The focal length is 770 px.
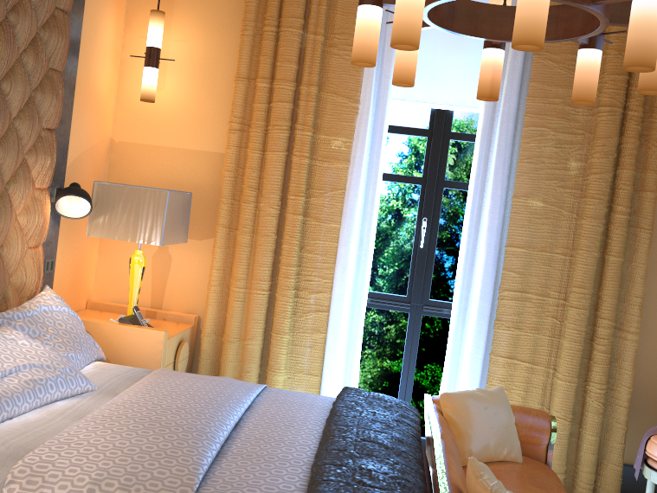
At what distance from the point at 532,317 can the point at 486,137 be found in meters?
1.05

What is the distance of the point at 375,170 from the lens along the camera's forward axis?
4470mm

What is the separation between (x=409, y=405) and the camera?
363cm

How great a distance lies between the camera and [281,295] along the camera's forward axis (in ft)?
14.5

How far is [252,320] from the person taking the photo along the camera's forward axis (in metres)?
4.43

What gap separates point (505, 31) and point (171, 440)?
1.91m

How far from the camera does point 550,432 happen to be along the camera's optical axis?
12.0ft

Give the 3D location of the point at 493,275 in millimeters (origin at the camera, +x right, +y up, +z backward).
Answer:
(926, -162, -4373)

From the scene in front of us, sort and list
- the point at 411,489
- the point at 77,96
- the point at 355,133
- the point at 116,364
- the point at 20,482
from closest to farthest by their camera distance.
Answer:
the point at 20,482 < the point at 411,489 < the point at 116,364 < the point at 77,96 < the point at 355,133

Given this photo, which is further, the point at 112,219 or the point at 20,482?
the point at 112,219

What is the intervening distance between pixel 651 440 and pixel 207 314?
2464 millimetres

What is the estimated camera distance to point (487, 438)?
3445 millimetres

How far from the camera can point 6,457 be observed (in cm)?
240

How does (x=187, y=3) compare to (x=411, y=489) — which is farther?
(x=187, y=3)

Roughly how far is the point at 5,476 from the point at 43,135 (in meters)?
1.88

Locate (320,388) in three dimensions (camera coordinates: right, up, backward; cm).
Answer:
(-5, -83, -449)

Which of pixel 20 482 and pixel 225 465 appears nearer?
pixel 20 482

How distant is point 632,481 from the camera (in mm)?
4488

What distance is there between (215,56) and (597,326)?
8.86 feet

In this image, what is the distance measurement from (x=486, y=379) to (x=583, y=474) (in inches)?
27.9

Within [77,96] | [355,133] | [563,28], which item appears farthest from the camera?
[355,133]

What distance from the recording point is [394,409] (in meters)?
3.40

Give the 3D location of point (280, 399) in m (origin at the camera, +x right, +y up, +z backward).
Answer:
(-0.22, -0.69, -3.50)
